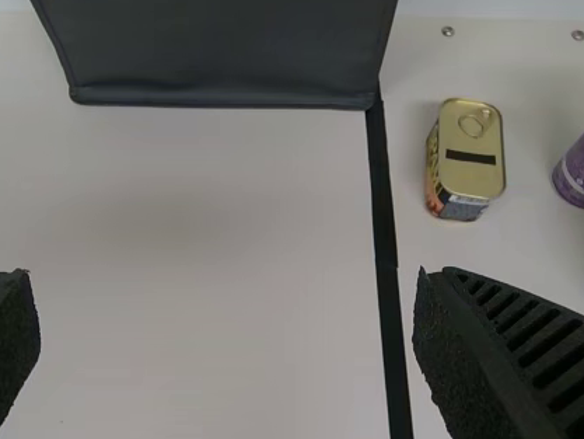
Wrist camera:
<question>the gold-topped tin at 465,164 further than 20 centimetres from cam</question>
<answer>Yes</answer>
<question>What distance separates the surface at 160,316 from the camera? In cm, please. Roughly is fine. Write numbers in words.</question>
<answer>Forty-four centimetres</answer>
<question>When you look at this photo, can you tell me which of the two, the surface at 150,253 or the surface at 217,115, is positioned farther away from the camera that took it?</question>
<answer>The surface at 217,115</answer>
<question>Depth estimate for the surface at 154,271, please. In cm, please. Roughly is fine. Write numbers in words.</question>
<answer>Forty-six centimetres</answer>
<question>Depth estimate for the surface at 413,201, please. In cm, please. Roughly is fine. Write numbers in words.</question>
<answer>Fifty-one centimetres</answer>
